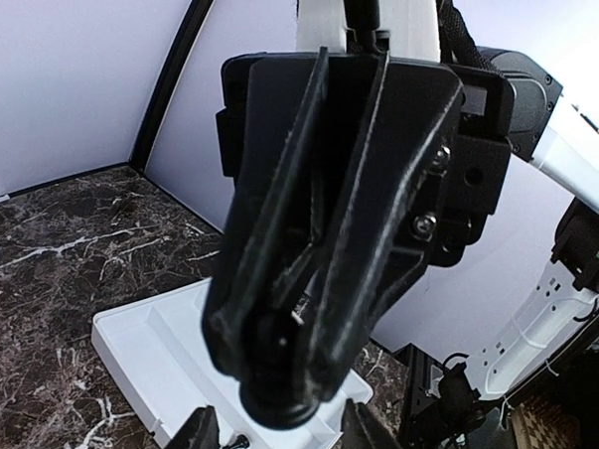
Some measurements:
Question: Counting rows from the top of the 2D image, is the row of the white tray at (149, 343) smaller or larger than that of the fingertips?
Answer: smaller

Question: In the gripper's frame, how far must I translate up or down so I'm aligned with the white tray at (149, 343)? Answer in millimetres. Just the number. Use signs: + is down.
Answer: 180

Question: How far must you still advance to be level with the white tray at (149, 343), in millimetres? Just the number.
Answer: 233

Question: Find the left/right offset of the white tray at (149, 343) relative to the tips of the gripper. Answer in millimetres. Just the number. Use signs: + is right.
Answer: -152

